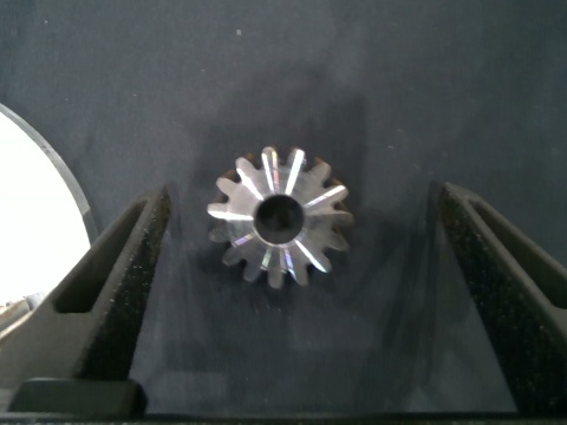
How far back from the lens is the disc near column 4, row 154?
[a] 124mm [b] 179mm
a
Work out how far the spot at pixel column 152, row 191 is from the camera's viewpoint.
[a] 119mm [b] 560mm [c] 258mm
a
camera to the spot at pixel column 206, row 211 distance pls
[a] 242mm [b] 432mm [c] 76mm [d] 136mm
d
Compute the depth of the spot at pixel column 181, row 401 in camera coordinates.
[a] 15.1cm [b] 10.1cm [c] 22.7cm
a
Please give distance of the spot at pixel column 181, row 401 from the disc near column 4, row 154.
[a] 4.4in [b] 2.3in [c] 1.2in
a
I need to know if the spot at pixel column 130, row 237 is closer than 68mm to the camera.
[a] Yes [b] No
b
